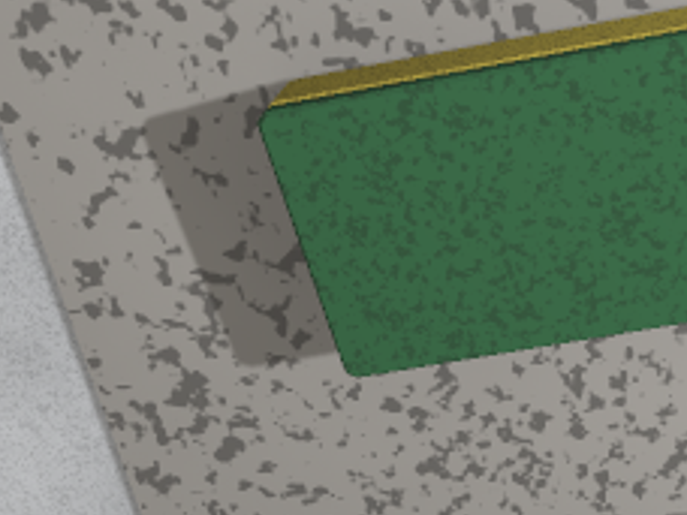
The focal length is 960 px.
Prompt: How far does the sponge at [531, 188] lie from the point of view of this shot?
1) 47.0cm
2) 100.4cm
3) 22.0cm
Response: 3) 22.0cm

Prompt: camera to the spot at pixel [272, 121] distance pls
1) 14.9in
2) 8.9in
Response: 2) 8.9in

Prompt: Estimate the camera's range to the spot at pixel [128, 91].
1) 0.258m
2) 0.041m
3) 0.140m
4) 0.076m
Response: 1) 0.258m

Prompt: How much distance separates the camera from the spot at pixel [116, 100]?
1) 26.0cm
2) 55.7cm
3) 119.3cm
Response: 1) 26.0cm

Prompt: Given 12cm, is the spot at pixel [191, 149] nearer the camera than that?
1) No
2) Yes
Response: 1) No

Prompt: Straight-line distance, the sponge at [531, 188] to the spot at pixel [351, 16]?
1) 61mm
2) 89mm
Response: 1) 61mm

